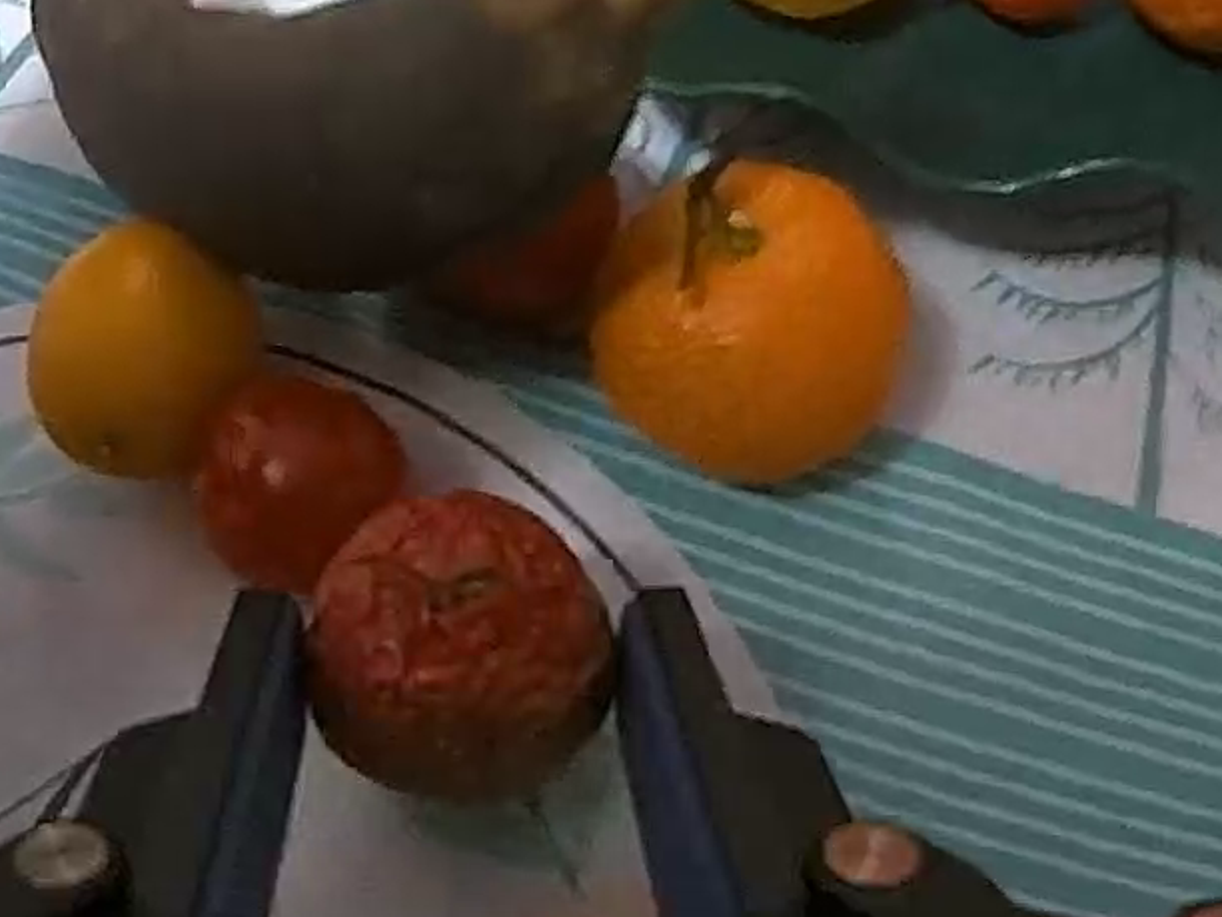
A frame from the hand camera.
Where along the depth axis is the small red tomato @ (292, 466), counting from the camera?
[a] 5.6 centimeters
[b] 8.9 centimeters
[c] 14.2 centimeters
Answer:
c
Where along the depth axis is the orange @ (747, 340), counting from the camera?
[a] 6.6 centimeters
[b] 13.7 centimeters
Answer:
b
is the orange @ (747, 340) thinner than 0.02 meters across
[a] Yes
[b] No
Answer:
b
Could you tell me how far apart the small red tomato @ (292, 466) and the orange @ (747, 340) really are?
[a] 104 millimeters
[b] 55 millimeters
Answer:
b
